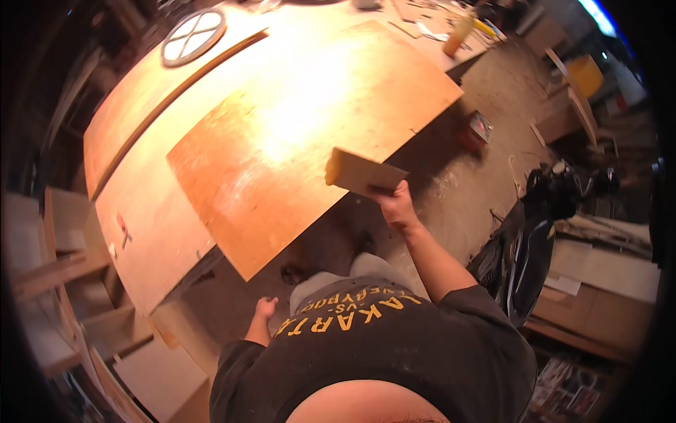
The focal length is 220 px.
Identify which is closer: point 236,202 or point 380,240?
point 236,202

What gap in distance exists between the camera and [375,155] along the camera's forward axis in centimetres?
70.1

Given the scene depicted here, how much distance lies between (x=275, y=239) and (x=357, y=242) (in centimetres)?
83.4

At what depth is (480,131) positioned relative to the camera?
1.364 m

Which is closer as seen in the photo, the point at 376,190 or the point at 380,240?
the point at 376,190

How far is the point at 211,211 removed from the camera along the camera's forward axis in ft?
2.153

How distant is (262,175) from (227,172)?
0.129m

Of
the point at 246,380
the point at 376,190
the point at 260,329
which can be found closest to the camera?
the point at 246,380

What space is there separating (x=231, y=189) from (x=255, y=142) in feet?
0.604

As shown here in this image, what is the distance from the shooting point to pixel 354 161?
355 mm

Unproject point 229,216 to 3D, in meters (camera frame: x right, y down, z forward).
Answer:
(-0.352, 0.009, 0.658)

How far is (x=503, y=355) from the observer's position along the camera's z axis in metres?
0.146

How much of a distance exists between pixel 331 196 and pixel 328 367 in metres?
0.542

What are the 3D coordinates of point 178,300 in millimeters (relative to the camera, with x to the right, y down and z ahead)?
(-1243, 687, 1285)

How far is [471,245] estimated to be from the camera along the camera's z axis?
5.112 ft

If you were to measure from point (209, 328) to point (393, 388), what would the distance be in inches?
72.44

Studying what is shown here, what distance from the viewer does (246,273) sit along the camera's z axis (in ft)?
2.127

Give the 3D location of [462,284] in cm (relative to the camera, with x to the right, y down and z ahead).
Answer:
(25.2, 14.0, 36.0)

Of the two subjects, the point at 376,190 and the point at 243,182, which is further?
the point at 243,182

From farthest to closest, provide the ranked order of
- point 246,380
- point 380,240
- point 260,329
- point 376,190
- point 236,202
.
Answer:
point 380,240
point 236,202
point 260,329
point 376,190
point 246,380

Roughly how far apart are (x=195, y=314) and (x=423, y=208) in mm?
2055

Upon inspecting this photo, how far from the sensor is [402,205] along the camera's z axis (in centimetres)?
38.3

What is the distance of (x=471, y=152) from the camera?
1.562m
